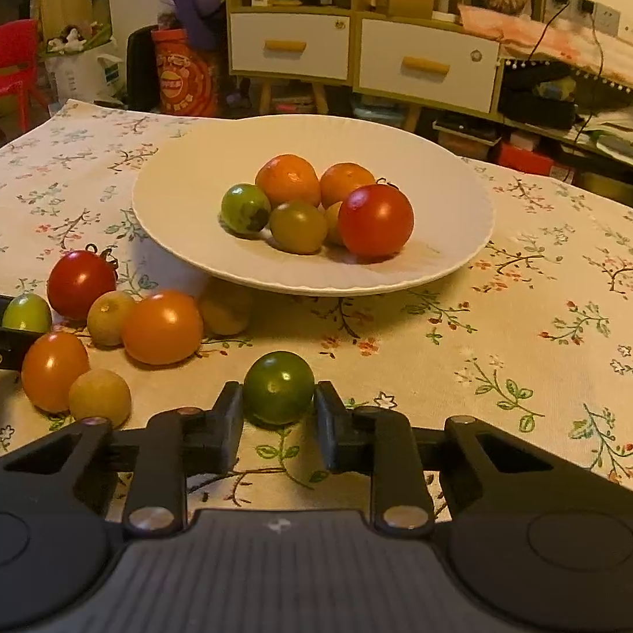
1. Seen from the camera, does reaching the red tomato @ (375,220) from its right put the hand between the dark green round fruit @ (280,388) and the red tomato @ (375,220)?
No
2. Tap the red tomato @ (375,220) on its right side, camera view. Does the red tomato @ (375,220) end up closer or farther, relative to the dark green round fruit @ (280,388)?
Closer
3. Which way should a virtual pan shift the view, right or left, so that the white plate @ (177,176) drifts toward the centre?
Left
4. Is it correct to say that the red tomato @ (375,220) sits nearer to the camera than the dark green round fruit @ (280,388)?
No
